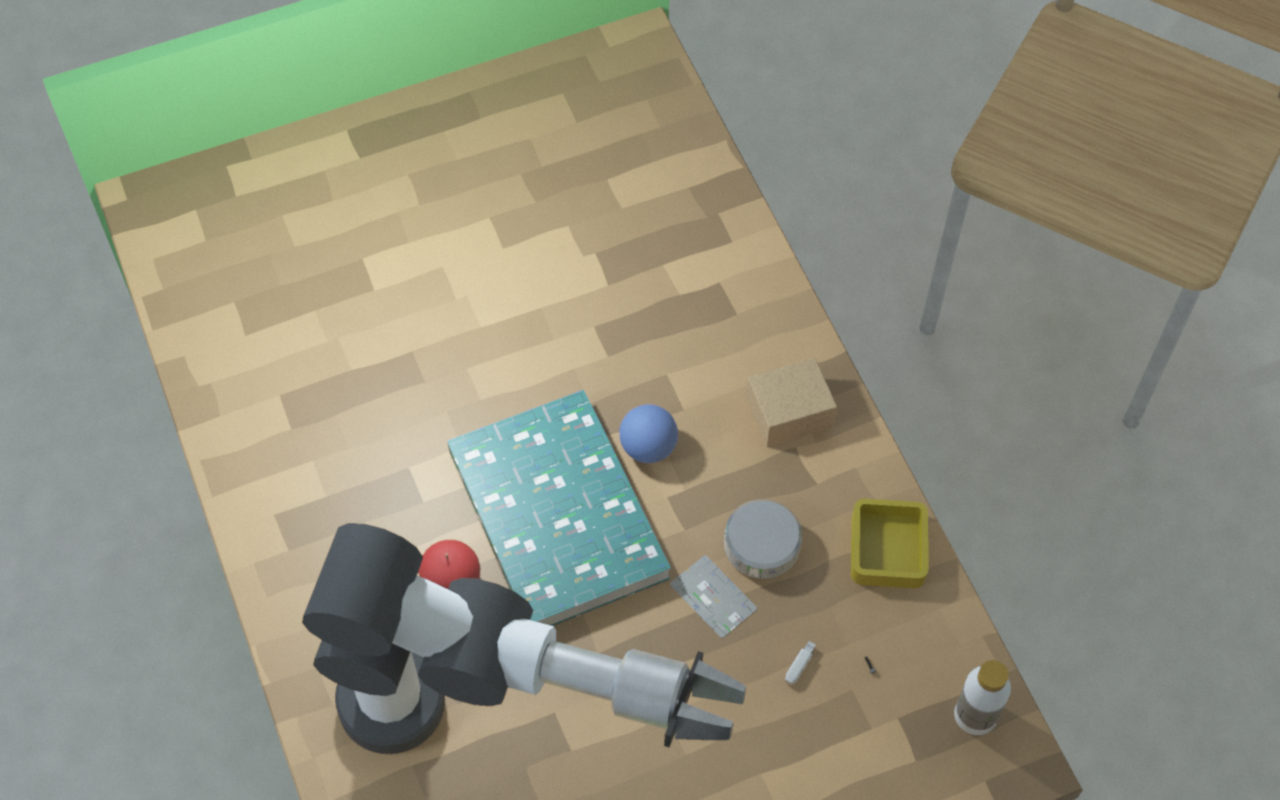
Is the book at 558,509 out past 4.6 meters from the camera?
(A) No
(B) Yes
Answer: (A)
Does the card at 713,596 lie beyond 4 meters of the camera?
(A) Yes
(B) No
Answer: (B)
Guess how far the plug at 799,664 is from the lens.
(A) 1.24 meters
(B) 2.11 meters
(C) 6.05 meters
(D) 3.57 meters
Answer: (B)
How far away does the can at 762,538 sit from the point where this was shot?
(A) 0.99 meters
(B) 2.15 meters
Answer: (B)
